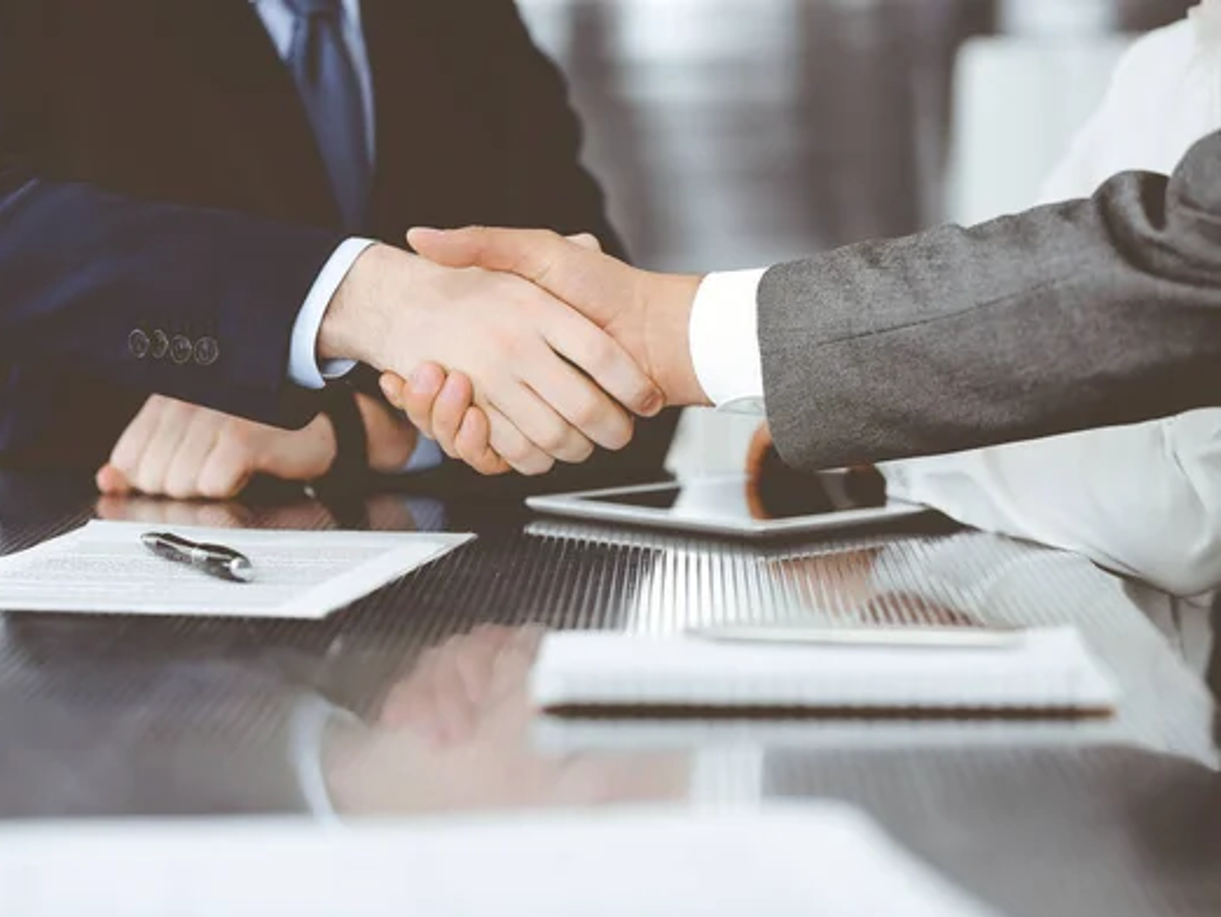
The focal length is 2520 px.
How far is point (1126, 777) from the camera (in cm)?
99.1
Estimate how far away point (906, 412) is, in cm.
143.5
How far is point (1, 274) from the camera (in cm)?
182.9
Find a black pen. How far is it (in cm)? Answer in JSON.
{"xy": [202, 557], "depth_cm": 135.3}
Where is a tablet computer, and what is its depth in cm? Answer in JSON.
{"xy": [740, 504], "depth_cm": 159.4}
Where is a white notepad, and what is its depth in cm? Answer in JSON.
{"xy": [822, 674], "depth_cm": 105.5}
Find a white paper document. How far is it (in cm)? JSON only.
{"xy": [185, 588], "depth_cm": 129.7}
